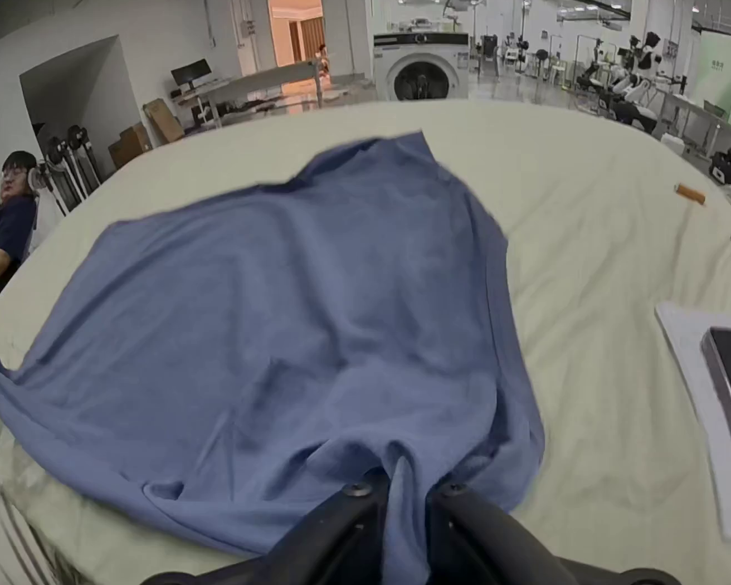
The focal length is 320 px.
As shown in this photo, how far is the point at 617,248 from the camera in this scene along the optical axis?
10.74 inches

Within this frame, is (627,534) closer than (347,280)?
Yes

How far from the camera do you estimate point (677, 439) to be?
0.127 m

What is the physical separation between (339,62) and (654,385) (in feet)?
23.554

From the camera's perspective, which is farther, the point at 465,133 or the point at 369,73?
the point at 369,73

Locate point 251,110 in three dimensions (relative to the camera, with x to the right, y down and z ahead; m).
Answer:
(-2.161, -3.339, 5.067)

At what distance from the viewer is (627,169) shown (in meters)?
0.430

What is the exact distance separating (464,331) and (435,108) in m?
0.742

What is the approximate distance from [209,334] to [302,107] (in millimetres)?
5223

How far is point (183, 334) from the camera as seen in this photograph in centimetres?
28.3

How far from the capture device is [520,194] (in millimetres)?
364

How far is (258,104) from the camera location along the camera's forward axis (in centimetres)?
528.3

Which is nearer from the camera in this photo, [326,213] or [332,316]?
[332,316]

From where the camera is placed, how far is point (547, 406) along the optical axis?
0.174 m

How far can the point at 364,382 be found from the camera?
213 mm

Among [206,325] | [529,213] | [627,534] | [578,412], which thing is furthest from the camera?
[529,213]

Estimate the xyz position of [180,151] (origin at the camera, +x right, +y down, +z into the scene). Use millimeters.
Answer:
(-618, -472, 884)

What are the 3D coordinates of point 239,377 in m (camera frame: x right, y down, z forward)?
(-0.102, 0.065, 0.237)

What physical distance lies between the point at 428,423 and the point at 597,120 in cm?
106.0

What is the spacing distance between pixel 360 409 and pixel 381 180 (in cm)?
31.3

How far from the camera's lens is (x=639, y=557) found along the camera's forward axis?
0.087m

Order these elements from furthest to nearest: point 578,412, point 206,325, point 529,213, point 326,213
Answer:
1. point 326,213
2. point 529,213
3. point 206,325
4. point 578,412

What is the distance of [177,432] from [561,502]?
27.7cm
